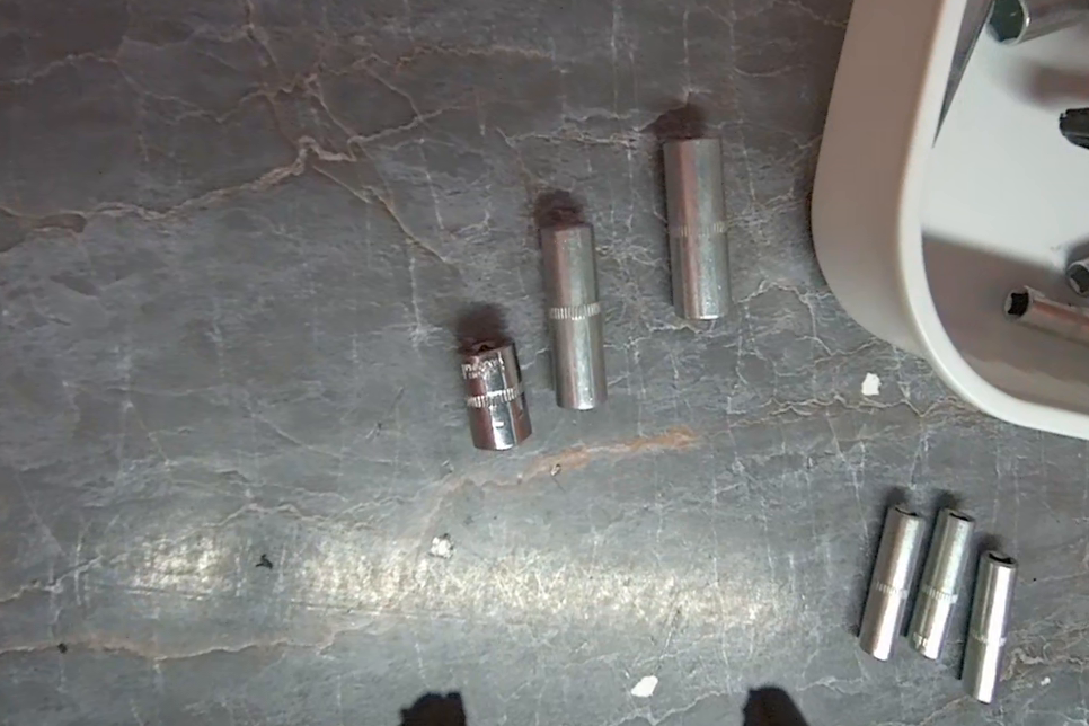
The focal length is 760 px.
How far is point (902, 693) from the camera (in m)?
0.27
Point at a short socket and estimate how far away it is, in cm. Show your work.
Location: (498, 418)
Endpoints: (485, 341), (503, 448)
Size in the image = √((503 - 485)² + (448 - 341)²) = 109 px
Actual size ≈ 2.8 cm
Depth = focal length × actual size / size in the image = 760 × 2.8 / 109 = 19.5 cm
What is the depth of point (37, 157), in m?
0.18
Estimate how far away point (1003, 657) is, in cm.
27.6
